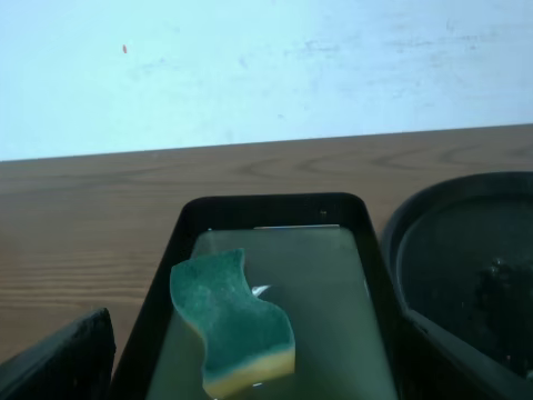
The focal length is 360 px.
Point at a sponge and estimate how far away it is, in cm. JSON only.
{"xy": [234, 323], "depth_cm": 25.9}
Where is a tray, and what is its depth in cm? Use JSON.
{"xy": [506, 279], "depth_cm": 30.8}
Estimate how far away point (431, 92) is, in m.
0.559
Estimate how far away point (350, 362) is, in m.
0.256
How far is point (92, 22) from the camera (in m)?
0.520
